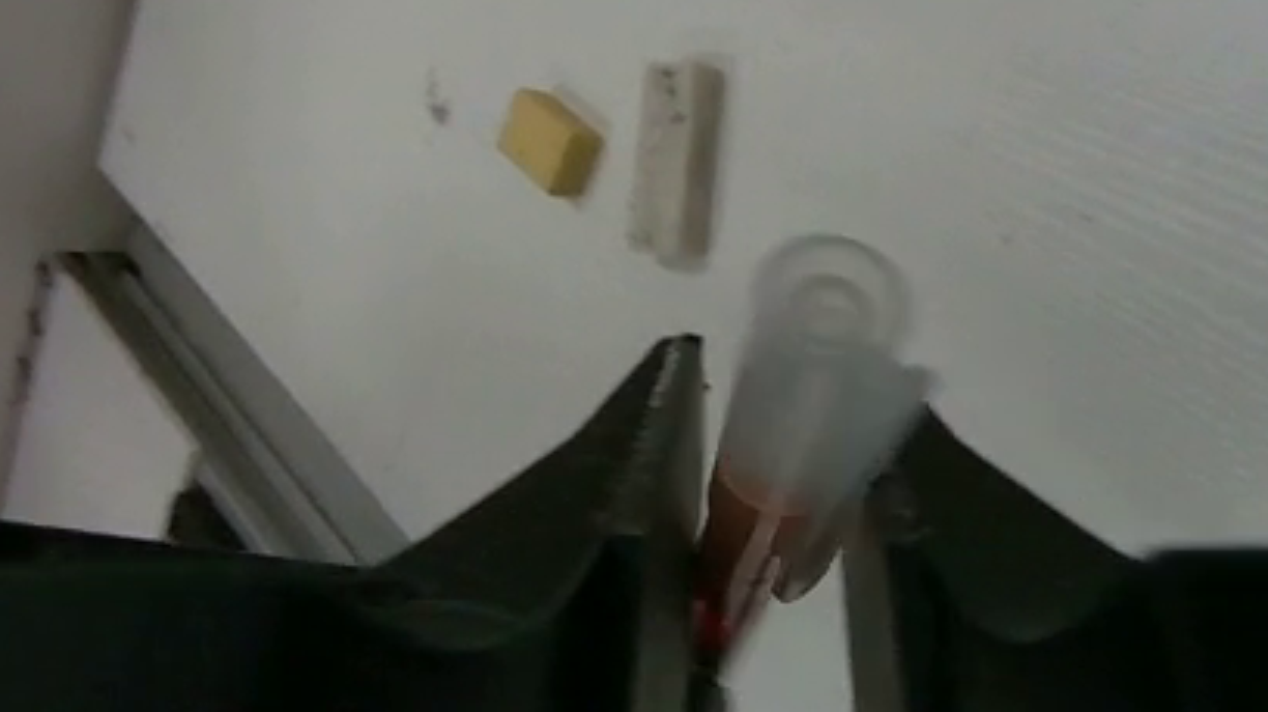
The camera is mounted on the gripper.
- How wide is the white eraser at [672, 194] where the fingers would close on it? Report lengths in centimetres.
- 2.3 centimetres
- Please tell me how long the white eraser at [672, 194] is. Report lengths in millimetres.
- 55 millimetres
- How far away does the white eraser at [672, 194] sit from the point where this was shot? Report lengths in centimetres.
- 34.0 centimetres
